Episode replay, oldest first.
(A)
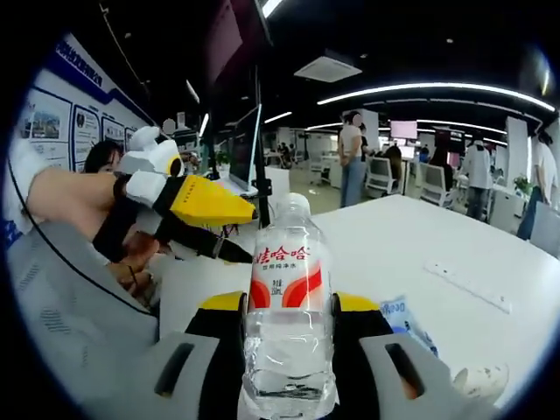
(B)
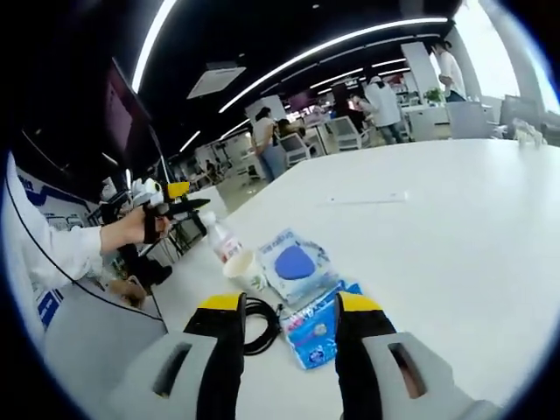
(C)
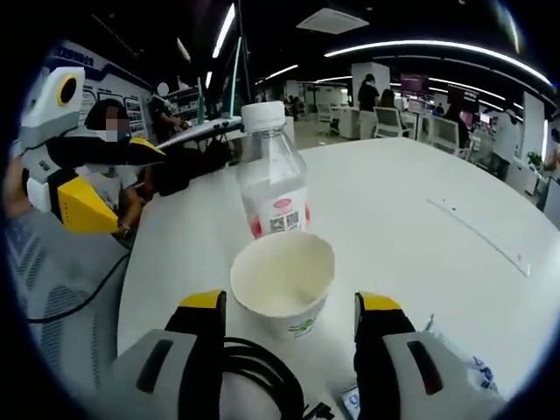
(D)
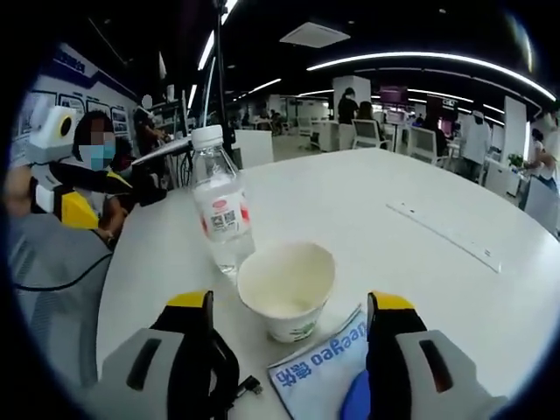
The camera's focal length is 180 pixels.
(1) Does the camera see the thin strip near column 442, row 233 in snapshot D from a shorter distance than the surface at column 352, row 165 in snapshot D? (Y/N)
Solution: Y
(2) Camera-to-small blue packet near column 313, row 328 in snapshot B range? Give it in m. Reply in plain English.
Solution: About 0.218 m from the camera.
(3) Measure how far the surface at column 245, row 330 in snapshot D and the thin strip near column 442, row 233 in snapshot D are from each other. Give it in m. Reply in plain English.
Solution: The distance is about 0.355 m.
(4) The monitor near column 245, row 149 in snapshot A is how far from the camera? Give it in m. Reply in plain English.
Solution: Maybe 0.532 m.
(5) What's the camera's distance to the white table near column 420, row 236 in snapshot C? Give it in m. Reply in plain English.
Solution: Around 0.224 m.
